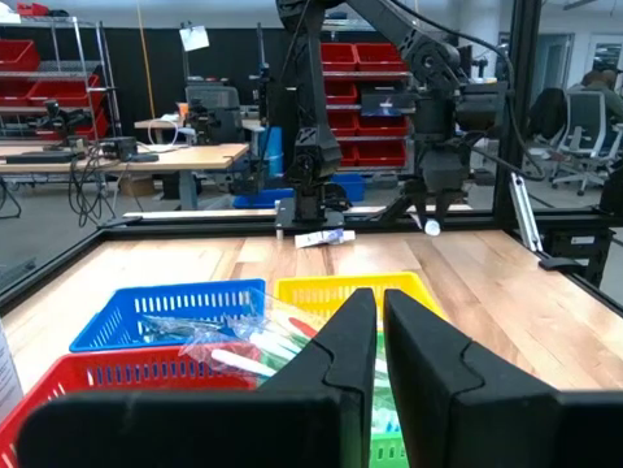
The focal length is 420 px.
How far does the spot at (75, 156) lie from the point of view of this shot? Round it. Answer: 7 ft
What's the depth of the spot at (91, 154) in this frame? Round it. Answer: 7 ft
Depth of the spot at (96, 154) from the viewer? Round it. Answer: 7 ft
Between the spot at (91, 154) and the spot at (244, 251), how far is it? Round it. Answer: 6 ft
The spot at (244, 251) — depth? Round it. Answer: 2 ft
